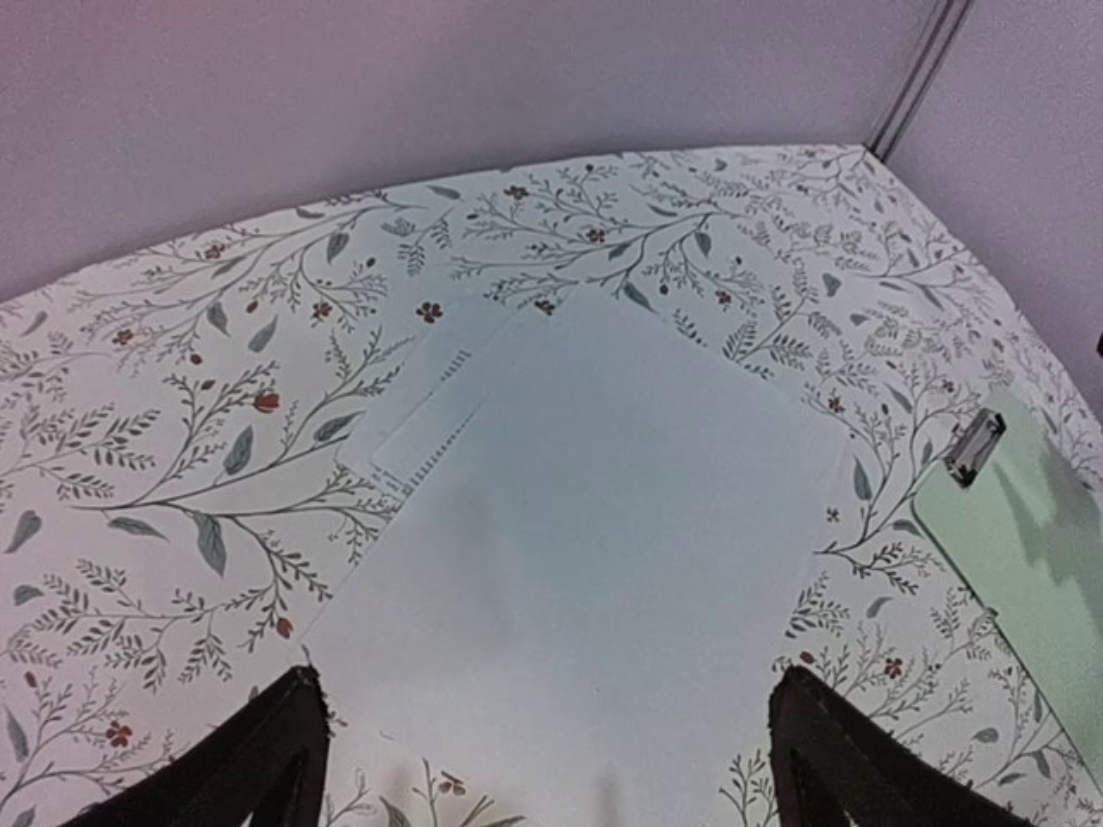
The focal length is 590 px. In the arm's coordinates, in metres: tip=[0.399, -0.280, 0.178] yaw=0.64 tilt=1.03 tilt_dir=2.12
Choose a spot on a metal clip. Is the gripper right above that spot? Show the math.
Metal clip: at (974, 447)
Going straight down, the gripper lands at: (487, 734)
Offset right in the picture ≈ 0.368 m
Offset up in the picture ≈ 0.177 m
Picture right, in the arm's axes = (cos(yaw), sin(yaw)) = (cos(0.64), sin(0.64)) = (0.802, 0.597)
Picture up, in the arm's axes = (-sin(yaw), cos(yaw)) = (-0.597, 0.802)
Move = offset right * picture right + offset up * picture up = 0.368 * (0.802, 0.597) + 0.177 * (-0.597, 0.802) = (0.189, 0.362) m
Target = tip + move = (0.399, -0.280) + (0.189, 0.362) = (0.588, 0.082) m
Length of the move = sqrt(0.189^2 + 0.362^2) = 0.408 m
Lined up (within 0.02 m)? 0.408 >= 0.02, so no
